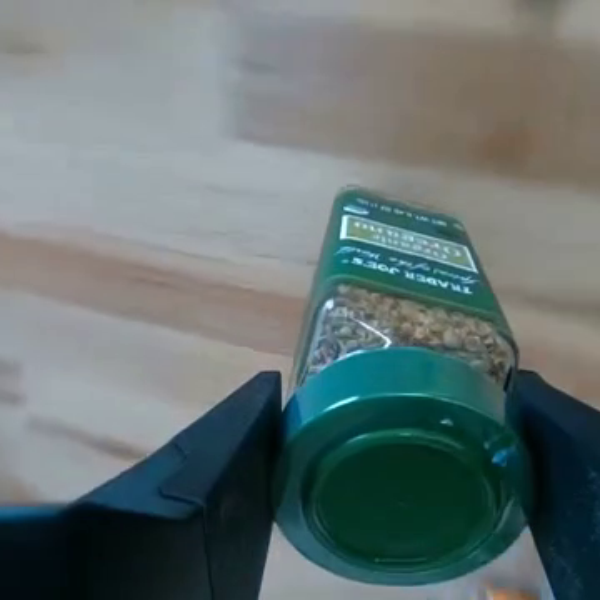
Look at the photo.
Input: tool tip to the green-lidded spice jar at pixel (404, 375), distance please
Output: 2.8 centimeters
